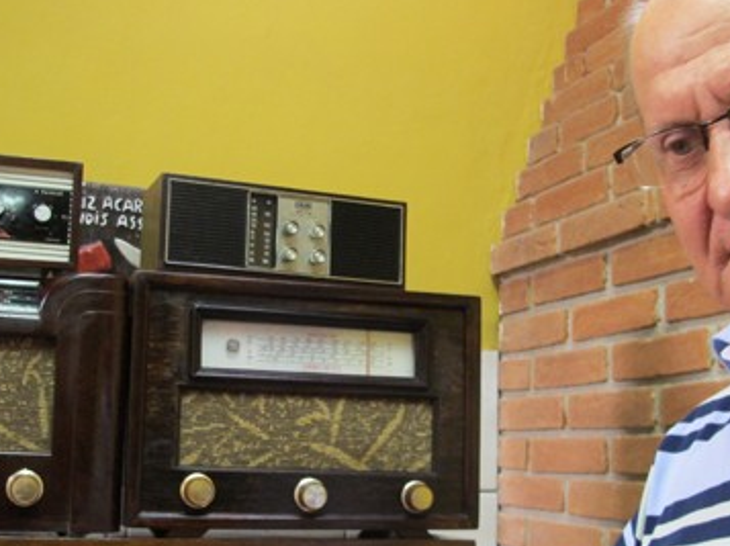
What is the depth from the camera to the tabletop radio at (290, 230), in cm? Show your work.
Edge pixels: (144, 219), (406, 240)
Real size parallel to the image plane ≈ 33.1 cm
Size in the image = √((406 − 144)² + (240 − 219)²) = 263 px
Focal length ≈ 980 px
Distance from the camera = focal length × real size ÷ size in the image = 980 × 33.1 ÷ 263 = 123.3 cm
